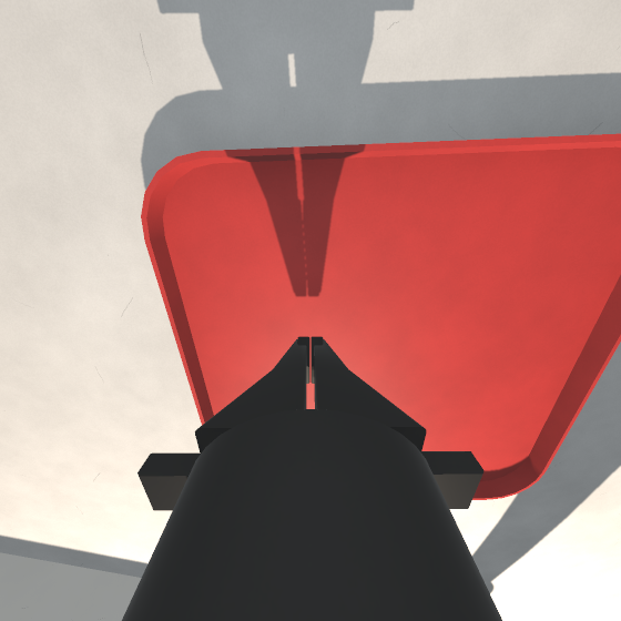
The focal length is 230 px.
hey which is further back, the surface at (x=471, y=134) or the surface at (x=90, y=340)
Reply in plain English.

From the camera's viewpoint, the farther of the surface at (x=471, y=134) and the surface at (x=90, y=340) is the surface at (x=90, y=340).

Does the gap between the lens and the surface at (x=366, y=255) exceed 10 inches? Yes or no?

No

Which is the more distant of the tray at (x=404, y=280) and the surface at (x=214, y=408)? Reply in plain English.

Out of the tray at (x=404, y=280) and the surface at (x=214, y=408), the one further from the camera is the surface at (x=214, y=408).

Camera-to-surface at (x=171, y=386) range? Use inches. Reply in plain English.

The surface at (x=171, y=386) appears at a camera distance of 6.5 inches.

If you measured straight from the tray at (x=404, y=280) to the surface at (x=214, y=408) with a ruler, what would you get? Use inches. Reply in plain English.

In the real scene, the tray at (x=404, y=280) and the surface at (x=214, y=408) are separated by 6.2 inches, point to point.

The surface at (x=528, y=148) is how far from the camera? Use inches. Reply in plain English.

The surface at (x=528, y=148) lies at roughly 4.1 inches from the camera.

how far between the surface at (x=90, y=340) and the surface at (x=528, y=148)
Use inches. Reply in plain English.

Between the surface at (x=90, y=340) and the surface at (x=528, y=148), the distance is 10.2 inches.

